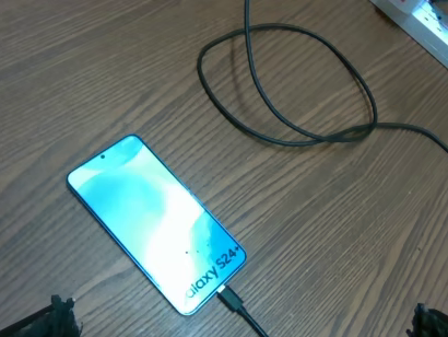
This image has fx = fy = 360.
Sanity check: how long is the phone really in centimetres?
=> 15.7
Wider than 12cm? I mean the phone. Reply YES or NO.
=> NO
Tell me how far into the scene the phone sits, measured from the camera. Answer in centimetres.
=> 30.2
